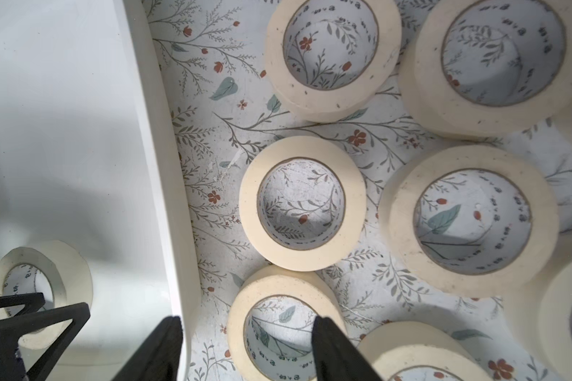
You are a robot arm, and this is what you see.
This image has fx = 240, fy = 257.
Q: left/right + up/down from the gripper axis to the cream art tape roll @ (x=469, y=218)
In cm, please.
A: Move 20 centimetres to the right and 3 centimetres down.
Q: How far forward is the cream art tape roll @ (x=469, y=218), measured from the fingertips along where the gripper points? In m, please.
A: 0.13 metres.
